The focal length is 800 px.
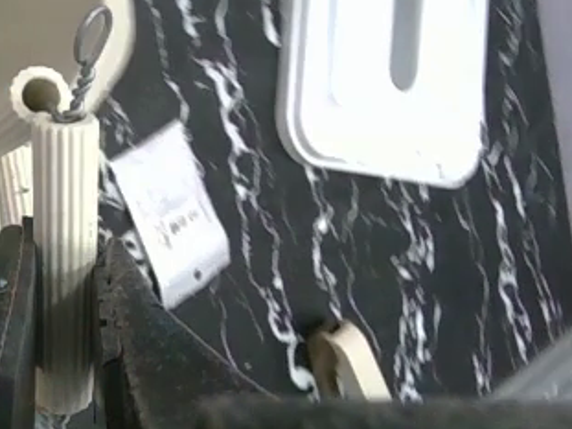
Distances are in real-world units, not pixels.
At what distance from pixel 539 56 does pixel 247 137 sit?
14.87 inches

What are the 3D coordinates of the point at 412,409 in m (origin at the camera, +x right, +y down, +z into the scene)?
(0.005, 0.008, 0.037)

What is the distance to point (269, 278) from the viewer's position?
0.537 m

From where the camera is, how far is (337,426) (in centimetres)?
3.6

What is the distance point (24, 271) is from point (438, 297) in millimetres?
588

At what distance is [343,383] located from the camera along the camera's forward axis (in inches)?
22.07

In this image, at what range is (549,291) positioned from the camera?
0.809m

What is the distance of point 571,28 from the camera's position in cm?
79.6

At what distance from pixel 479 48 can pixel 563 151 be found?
0.194 metres

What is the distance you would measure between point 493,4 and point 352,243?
0.268 m

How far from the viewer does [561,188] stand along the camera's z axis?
2.698 feet

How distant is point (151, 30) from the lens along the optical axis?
1.496 ft

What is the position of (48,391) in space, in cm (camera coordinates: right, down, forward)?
(-3.9, 2.9, 12.9)

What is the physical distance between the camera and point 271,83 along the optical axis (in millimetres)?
531

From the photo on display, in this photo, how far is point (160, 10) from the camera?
46.0 cm

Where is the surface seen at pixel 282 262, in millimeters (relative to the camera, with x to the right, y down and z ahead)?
(-5, 31, 546)
